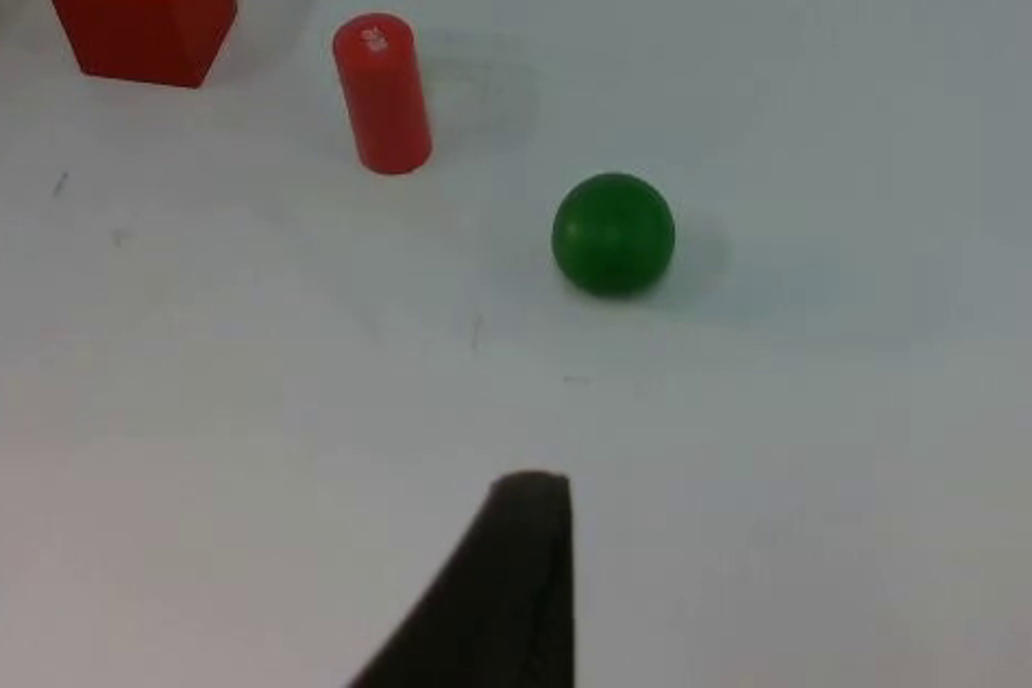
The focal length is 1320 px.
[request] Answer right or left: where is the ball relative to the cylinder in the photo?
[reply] right
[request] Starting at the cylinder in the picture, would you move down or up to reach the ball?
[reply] down
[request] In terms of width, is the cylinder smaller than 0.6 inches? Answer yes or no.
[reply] no
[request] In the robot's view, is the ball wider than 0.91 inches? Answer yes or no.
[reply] yes
